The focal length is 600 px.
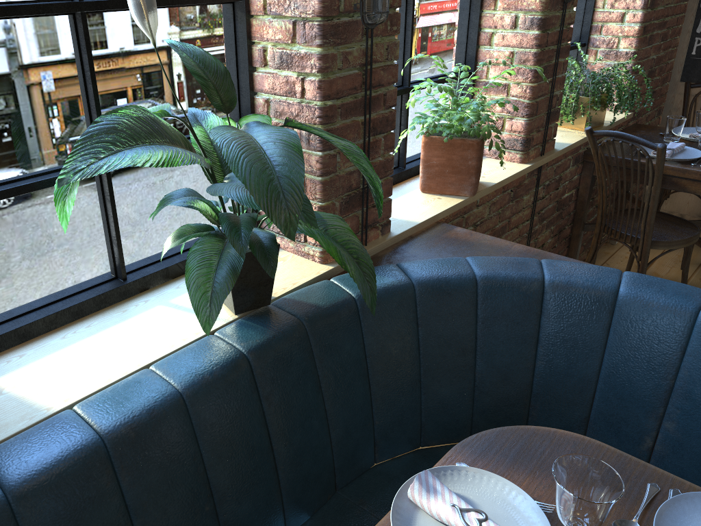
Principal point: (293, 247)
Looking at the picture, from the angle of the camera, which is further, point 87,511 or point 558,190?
point 558,190

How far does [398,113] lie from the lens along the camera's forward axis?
7.25 feet

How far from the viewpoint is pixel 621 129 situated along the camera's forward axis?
3.26 meters

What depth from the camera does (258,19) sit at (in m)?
1.52

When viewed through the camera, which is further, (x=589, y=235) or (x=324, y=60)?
(x=589, y=235)

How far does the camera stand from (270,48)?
152 centimetres

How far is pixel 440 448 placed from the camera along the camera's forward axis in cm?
164

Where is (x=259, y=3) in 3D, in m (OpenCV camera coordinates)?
(-0.08, -0.61, 1.50)

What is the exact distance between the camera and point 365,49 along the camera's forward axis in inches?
59.8

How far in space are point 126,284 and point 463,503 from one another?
2.97 feet

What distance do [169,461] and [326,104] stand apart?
89 cm

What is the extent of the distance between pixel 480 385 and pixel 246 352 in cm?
70

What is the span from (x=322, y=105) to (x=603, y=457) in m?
0.98

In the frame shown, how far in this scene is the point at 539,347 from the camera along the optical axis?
157 cm

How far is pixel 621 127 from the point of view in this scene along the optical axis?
3240 mm

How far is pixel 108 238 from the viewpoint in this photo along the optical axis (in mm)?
1468

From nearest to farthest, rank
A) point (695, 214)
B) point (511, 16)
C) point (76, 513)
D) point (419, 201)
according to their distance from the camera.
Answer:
point (76, 513) < point (419, 201) < point (511, 16) < point (695, 214)

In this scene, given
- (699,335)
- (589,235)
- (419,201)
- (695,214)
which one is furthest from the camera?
(695,214)

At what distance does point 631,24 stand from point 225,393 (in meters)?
2.99

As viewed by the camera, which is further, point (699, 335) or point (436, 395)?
point (436, 395)

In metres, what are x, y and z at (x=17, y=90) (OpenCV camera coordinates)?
(-0.56, -0.32, 1.22)

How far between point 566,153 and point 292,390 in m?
2.02

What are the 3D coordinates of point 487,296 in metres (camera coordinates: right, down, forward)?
(0.51, 0.13, 1.57)
